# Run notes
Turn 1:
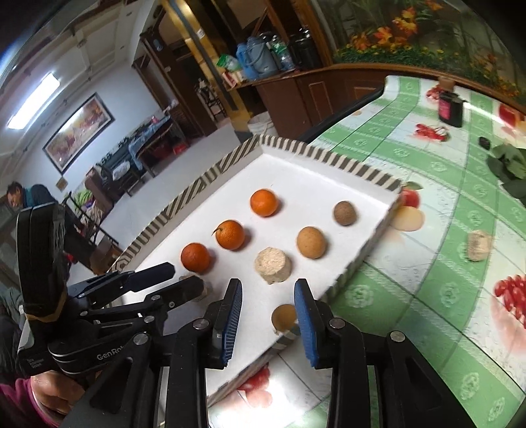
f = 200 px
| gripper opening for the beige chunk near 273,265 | 34 mm |
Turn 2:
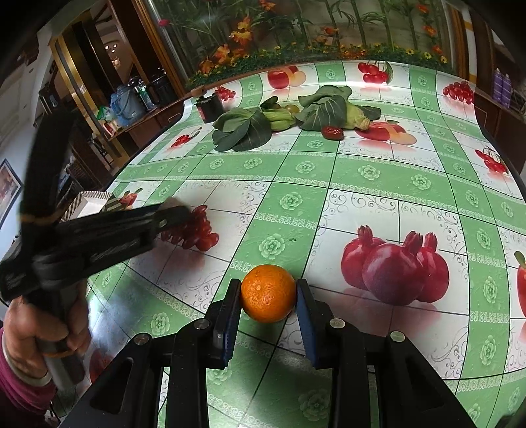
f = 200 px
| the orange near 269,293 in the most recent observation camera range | 102 mm |
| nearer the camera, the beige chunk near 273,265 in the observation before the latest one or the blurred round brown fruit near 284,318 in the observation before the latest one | The blurred round brown fruit |
